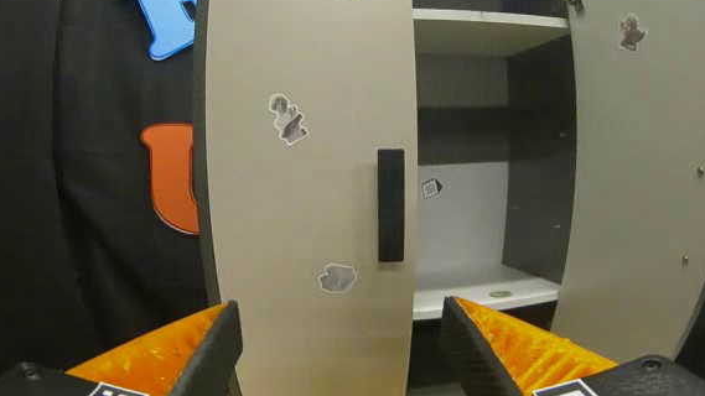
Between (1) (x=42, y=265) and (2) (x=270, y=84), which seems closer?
(2) (x=270, y=84)

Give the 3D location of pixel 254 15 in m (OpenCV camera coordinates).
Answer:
(-0.081, -0.165, 0.282)

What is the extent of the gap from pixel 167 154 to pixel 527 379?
780 mm

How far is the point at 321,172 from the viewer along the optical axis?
31.4cm

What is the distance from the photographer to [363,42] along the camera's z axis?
29.2 cm

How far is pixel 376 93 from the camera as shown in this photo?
11.91 inches

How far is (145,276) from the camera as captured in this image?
2.567 ft

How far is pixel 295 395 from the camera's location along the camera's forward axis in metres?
0.36

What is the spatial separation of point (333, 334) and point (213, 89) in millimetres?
265

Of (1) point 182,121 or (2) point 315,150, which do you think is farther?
(1) point 182,121

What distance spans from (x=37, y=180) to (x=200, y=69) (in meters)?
0.66

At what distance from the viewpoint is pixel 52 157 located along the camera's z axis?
0.69 m

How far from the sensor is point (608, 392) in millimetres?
70

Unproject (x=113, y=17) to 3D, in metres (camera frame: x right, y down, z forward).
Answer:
(-0.522, -0.415, 0.655)

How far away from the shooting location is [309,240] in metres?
0.33

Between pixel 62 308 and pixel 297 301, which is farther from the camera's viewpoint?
pixel 62 308

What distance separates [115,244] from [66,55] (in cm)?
48.6

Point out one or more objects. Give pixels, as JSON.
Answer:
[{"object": "shelves", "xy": [482, 31]}, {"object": "dark vertical handle", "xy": [389, 206]}]
